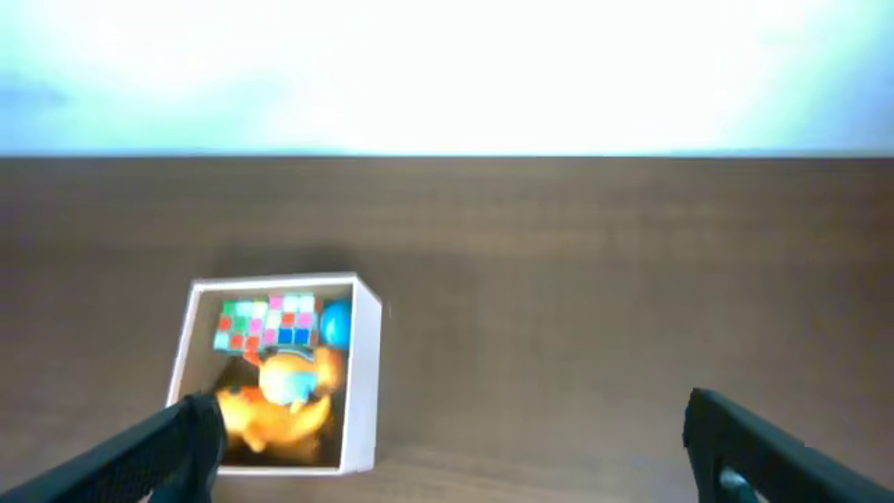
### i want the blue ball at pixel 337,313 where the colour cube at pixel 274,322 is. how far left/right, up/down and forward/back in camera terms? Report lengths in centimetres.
left 7.4; down 1.1; forward 0.9

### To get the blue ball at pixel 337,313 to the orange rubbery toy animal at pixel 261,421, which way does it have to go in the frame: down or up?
down

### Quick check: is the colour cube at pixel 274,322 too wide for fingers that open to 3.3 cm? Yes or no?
Yes.

